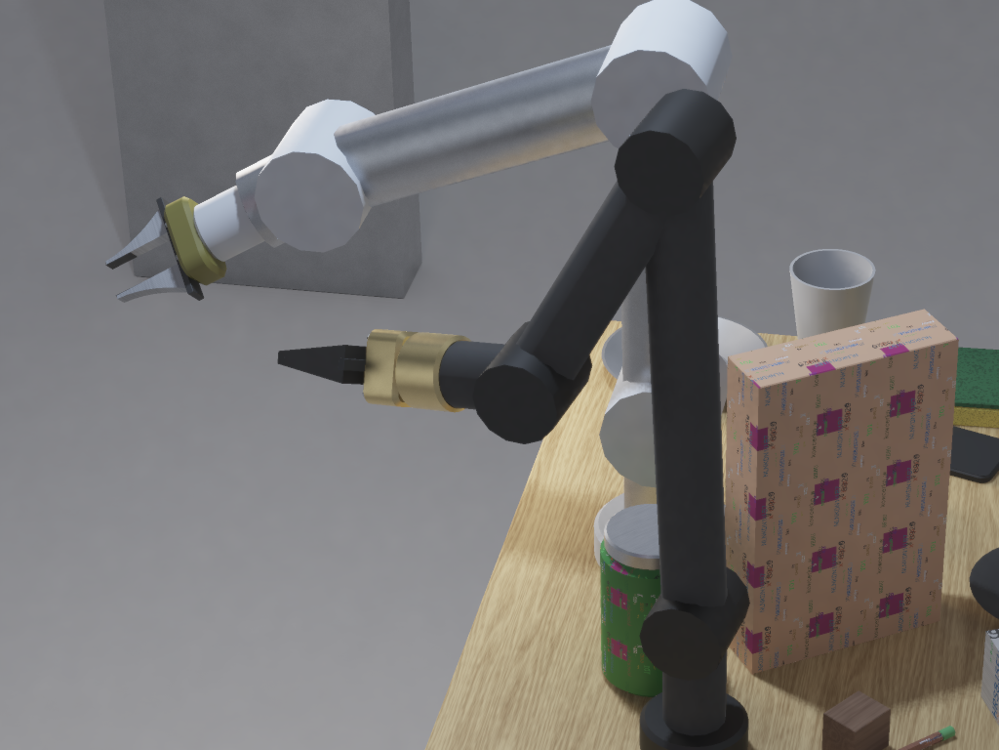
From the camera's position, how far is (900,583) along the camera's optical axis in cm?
233.9

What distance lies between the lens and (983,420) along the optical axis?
264.4cm

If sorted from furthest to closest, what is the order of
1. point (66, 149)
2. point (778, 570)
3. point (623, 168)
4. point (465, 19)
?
1. point (465, 19)
2. point (66, 149)
3. point (778, 570)
4. point (623, 168)

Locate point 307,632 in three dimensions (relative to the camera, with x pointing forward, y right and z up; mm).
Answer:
(3921, -276, -370)

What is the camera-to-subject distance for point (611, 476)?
2.594m

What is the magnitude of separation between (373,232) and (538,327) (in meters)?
2.701

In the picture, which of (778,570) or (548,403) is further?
(778,570)

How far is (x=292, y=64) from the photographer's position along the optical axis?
179.57 inches

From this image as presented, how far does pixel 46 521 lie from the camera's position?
4.185 metres

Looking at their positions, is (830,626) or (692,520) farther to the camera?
(830,626)

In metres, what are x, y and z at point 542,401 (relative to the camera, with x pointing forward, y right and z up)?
(2.007, 0.032, -0.020)

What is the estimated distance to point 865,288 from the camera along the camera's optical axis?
2704mm

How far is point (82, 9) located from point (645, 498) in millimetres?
3745

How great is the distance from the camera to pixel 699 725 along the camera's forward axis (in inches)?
86.32

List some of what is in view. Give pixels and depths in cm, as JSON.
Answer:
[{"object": "box", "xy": [839, 485], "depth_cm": 225.8}, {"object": "block", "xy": [857, 725], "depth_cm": 219.7}]

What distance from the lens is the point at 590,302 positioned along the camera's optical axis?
6.529ft

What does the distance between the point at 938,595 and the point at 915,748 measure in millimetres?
187

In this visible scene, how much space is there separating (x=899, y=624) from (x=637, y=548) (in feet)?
0.911
